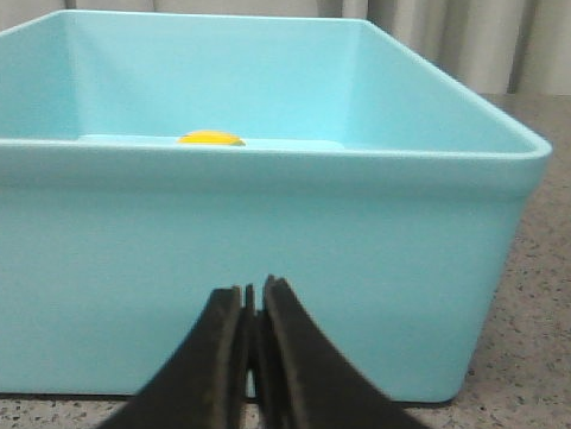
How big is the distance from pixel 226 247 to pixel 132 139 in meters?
0.32

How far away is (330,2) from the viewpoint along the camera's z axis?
26.14 inches

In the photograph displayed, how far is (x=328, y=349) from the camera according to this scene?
3.64 inches

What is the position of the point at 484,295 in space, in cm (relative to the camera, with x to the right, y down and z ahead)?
(6.5, 2.6, 19.8)

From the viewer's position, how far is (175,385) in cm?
8.0

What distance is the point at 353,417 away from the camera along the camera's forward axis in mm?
72

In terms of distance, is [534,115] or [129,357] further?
[534,115]

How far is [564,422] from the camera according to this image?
222 mm

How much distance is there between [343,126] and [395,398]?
0.972 ft

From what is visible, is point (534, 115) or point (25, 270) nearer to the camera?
point (25, 270)

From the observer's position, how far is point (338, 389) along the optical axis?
7.9 cm

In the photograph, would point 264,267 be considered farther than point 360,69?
No

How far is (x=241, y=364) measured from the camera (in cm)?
10.7

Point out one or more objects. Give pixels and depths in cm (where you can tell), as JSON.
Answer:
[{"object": "blue box", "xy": [201, 265], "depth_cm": 18.6}, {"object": "yellow beetle", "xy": [213, 137]}]

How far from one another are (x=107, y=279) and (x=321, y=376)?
0.396 ft

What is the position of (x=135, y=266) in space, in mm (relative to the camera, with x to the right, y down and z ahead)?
(-48, 17, 185)

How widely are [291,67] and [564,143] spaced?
0.842ft

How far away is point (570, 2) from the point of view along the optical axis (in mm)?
665
